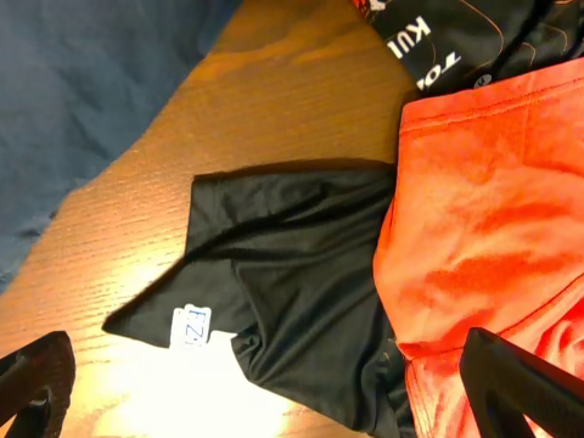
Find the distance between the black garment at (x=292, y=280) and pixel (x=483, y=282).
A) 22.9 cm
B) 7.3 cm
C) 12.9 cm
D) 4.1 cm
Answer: C
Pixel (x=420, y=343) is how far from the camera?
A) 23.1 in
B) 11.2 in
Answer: B
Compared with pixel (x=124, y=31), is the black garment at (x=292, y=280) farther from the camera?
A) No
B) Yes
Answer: B
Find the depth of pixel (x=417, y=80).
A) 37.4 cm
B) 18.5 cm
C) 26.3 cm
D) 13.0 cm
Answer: C
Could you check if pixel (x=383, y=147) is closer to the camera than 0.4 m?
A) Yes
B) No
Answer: A
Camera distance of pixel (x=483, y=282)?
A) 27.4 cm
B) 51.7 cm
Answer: A
